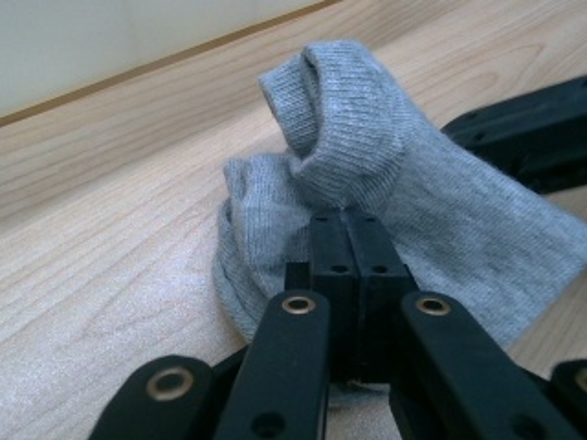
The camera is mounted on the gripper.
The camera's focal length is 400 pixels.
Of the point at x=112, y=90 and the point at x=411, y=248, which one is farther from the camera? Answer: The point at x=112, y=90
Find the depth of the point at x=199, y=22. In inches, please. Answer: Approx. 6.3 inches
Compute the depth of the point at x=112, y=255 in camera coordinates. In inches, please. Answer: Approx. 4.6 inches
